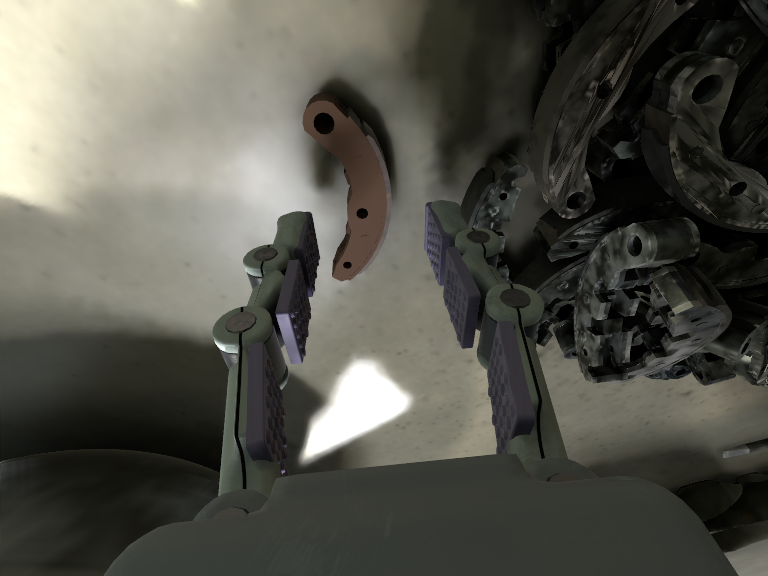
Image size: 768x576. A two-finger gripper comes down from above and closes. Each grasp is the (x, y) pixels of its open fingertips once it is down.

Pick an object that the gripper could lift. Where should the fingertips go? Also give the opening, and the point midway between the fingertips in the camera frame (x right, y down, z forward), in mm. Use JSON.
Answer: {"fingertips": [[321, 196], [413, 186]], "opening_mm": 43, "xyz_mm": [-8, -46, 173]}

